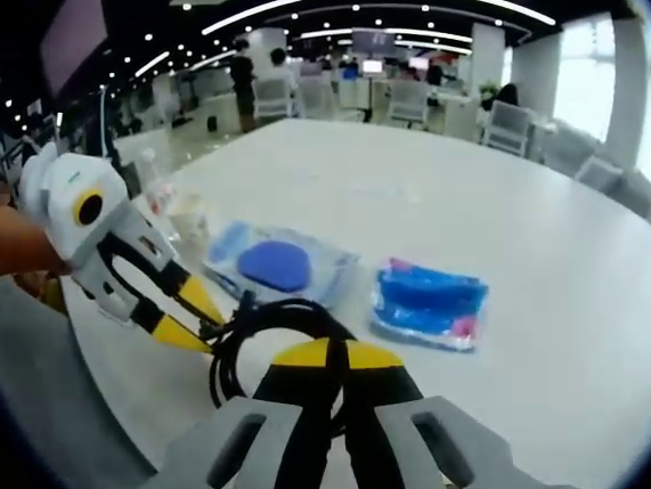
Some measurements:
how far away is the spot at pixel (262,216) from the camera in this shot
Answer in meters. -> 0.440 m
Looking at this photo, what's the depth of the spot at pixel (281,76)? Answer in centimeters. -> 240.6 cm
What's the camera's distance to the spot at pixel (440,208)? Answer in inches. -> 17.0 in
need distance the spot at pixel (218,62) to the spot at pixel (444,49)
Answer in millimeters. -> 4836 mm
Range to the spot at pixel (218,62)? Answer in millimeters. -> 3685 mm
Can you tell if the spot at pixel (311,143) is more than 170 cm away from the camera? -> no
